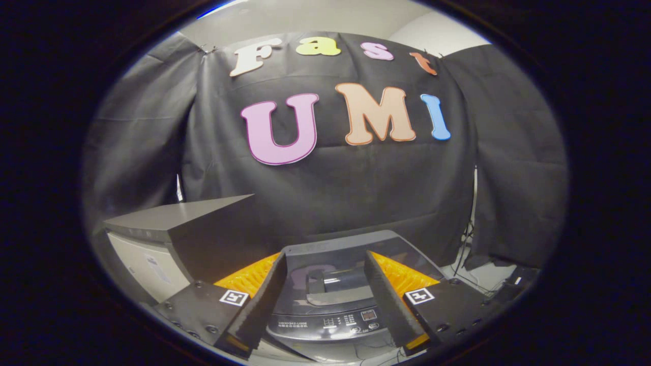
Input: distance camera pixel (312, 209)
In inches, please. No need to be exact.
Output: Roughly 22 inches from the viewpoint.
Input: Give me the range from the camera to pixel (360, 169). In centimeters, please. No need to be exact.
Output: Roughly 56 centimeters from the viewpoint.
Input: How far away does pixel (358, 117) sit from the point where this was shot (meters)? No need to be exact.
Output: It's 0.54 meters away.
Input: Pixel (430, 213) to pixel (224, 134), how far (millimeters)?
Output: Estimated: 896 millimeters.
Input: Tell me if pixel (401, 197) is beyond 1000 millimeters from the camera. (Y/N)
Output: N
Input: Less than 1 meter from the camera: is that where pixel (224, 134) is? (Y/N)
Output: Y
